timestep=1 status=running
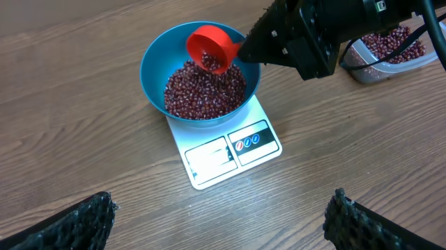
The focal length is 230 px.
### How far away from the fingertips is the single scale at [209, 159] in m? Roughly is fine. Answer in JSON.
{"value_m": 0.26}

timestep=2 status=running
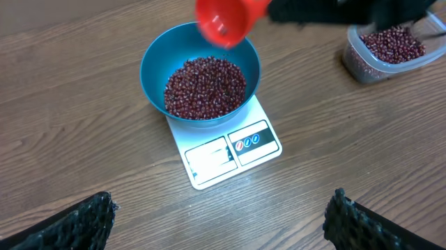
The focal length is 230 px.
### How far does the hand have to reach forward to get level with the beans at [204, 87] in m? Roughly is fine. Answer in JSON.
{"value_m": 0.28}

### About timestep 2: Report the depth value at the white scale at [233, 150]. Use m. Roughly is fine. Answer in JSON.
{"value_m": 0.36}

